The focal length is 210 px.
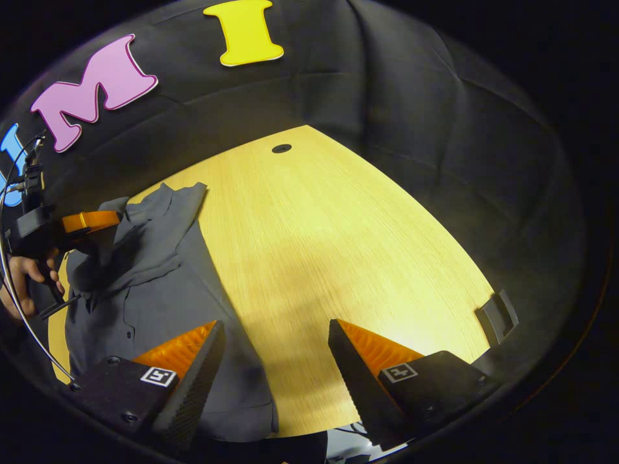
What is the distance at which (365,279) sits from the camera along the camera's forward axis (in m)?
0.258

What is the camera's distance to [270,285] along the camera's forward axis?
269mm

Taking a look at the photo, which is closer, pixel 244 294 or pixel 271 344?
pixel 271 344

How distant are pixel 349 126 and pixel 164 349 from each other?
772 millimetres

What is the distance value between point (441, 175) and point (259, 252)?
1.915 ft

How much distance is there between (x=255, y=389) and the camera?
16.5 cm

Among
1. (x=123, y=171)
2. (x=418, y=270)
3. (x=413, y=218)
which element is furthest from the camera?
(x=123, y=171)

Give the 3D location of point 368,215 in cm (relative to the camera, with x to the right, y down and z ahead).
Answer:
(9.8, -3.1, 33.2)

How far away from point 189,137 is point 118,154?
0.228 metres

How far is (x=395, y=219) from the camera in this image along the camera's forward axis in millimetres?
320

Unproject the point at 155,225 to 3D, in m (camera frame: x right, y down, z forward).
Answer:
(-0.350, -0.021, 0.380)

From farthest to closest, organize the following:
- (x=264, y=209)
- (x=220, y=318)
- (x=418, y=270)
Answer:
1. (x=264, y=209)
2. (x=418, y=270)
3. (x=220, y=318)

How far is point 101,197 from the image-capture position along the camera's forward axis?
42.2 centimetres

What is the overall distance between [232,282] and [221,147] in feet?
1.671

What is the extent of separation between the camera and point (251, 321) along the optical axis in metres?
0.234

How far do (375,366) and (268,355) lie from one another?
0.172m

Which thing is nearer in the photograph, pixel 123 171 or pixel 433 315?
pixel 433 315

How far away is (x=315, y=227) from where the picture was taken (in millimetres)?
329

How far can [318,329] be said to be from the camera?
0.725 ft

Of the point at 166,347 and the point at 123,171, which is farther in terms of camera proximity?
the point at 123,171

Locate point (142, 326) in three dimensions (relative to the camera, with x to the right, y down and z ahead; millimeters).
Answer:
(-258, 174, 215)

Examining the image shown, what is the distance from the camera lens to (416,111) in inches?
17.42

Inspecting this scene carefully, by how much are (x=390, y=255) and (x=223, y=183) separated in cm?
41.0
